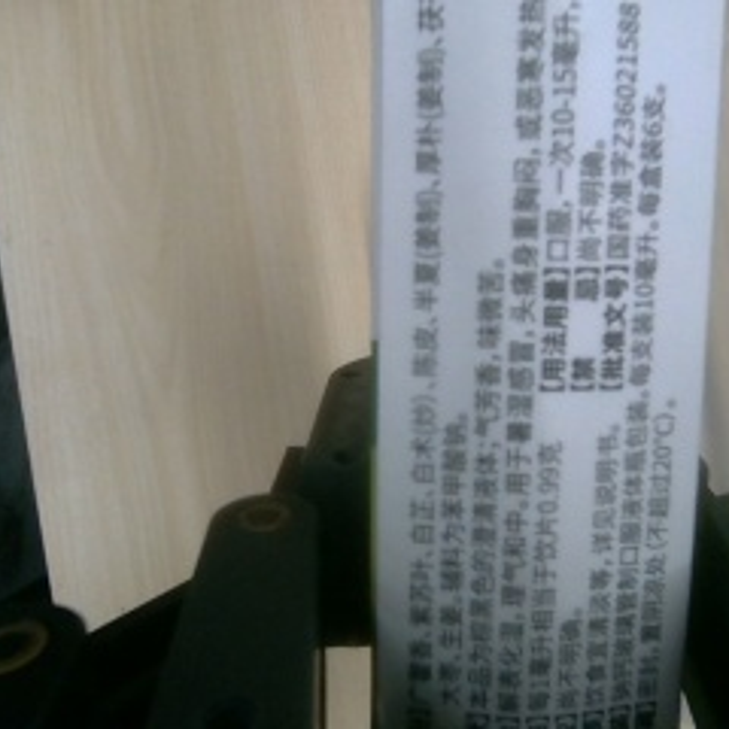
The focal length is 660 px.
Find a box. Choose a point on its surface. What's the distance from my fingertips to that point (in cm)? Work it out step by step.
Where the fingertips would meet: pixel (464, 402), depth ≈ 11.2 cm
Box: pixel (548, 350), depth ≈ 6.4 cm
Ahead = object depth − fingertip depth = 6.4 − 11.2 = -4.8 cm
Right of the fingertips ≈ 0.4 cm
Down from the fingertips ≈ -0.8 cm
Distance = √(ahead² + right² + down²) = √((-4.8)² + 0.4² + (-0.8)²) = 4.9 cm
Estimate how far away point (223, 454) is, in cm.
29.7
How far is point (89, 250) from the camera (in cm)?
29.1
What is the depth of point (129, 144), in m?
0.29
